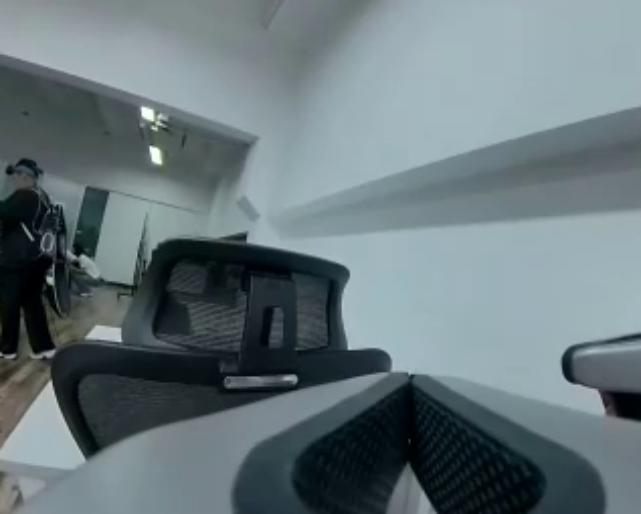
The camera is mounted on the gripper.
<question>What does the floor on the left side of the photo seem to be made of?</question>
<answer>The floor seems to be made of wood or a wood-look material.</answer>
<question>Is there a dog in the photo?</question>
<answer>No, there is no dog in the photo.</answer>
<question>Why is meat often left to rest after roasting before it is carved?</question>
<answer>Resting helps the meat hold on to its juices when it is cut.</answer>
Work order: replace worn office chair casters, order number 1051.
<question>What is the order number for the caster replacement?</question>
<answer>Order number 1051</answer>
<question>In this picture, how far from the camera is point (553,45)? Reply in plain English.</question>
<answer>Estimated at 47.7 cm.</answer>
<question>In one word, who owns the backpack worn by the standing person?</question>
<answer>Unknown</answer>
